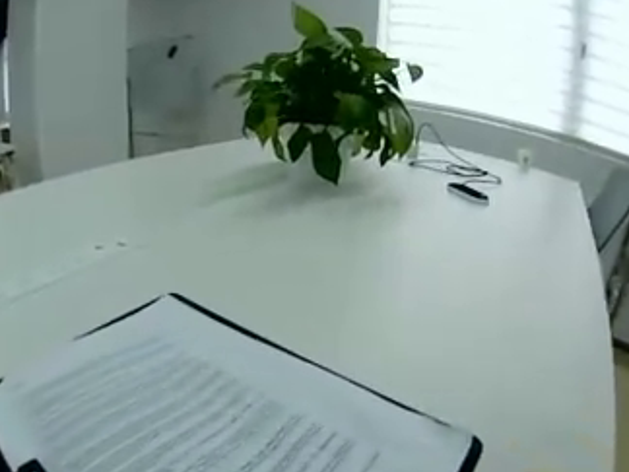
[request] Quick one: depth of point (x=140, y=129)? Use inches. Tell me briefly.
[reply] Approximately 142.5 in.
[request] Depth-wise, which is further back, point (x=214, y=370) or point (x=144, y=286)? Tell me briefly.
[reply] Point (x=144, y=286), by depth.
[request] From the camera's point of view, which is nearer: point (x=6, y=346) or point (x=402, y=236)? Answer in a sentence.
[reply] Point (x=6, y=346) is closer.
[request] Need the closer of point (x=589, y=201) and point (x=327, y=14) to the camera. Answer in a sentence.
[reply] Pretty sure it's point (x=589, y=201).
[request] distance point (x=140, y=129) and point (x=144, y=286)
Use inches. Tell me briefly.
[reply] Looks like 145.9 in.
